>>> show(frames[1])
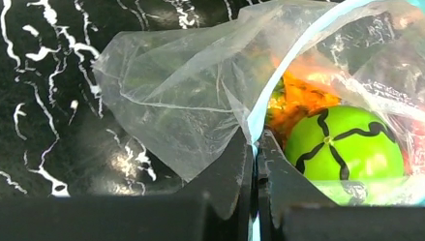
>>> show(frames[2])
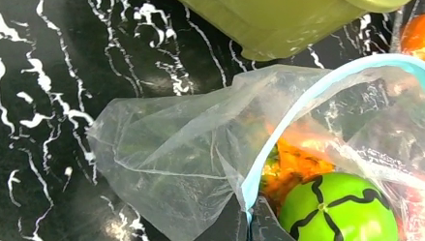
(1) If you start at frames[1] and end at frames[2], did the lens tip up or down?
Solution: up
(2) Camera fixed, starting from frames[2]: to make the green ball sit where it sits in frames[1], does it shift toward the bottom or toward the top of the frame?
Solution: toward the top
